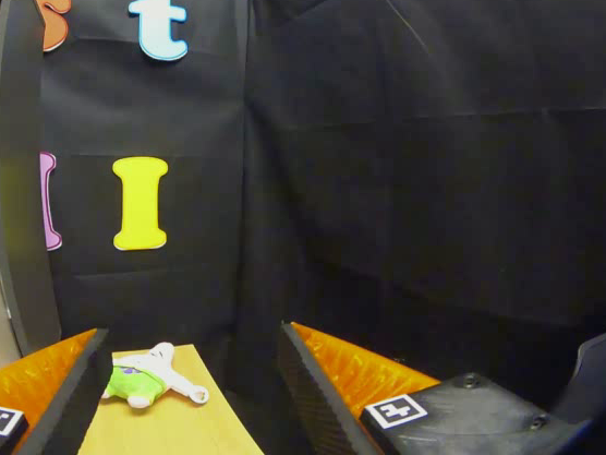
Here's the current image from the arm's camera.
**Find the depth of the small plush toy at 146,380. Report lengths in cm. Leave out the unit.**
60.3

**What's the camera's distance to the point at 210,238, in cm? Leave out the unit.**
111.5

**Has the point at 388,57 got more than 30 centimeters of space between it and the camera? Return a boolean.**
true

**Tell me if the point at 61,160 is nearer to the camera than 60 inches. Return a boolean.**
true

